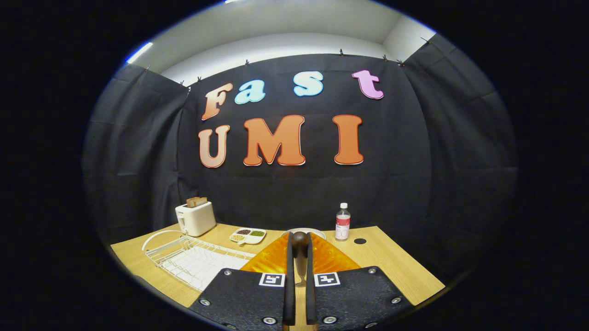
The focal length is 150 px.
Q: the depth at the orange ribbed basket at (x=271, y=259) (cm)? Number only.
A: 8.9
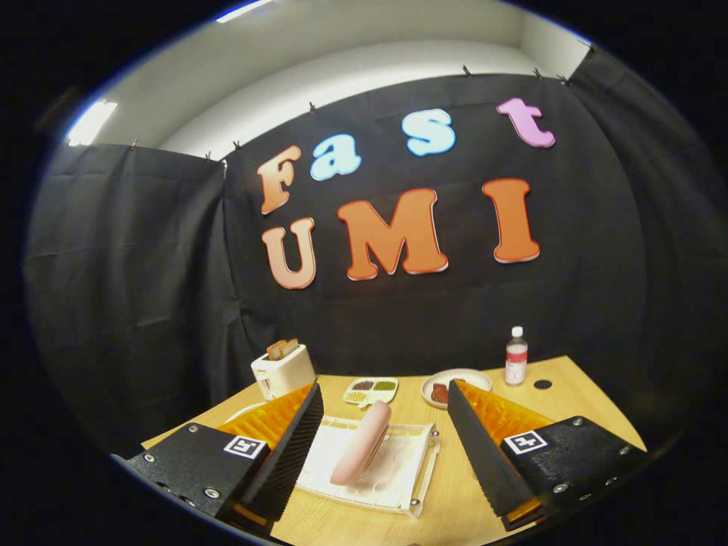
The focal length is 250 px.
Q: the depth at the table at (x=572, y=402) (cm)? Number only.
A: 32.6
